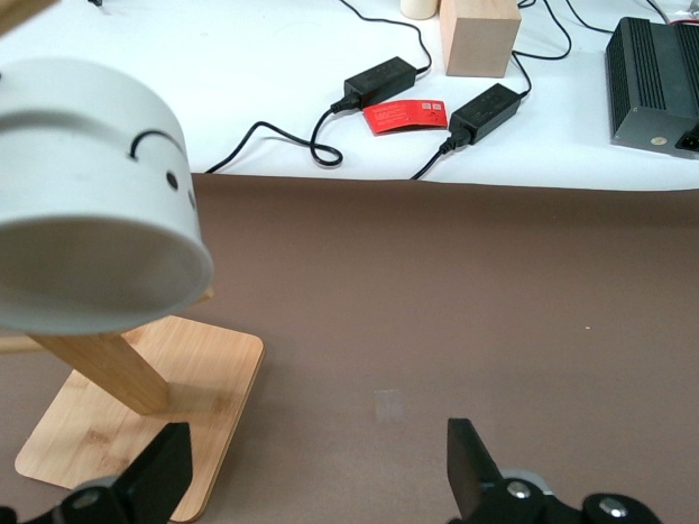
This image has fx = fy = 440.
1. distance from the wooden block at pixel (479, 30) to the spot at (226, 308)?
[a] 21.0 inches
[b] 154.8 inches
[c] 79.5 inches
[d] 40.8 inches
[a]
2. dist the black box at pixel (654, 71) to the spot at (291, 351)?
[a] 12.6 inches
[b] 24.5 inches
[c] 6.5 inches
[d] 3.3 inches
[b]
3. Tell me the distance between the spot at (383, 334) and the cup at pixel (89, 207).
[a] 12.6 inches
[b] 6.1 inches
[a]
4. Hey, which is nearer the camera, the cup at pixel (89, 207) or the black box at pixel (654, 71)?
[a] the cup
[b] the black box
[a]
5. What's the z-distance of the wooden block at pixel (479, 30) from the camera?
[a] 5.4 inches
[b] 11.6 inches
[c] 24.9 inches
[c]
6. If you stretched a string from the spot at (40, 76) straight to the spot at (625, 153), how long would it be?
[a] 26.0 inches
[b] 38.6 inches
[a]
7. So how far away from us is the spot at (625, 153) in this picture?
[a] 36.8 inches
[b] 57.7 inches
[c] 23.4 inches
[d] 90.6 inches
[c]
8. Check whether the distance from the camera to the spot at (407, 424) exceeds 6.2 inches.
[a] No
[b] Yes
[b]
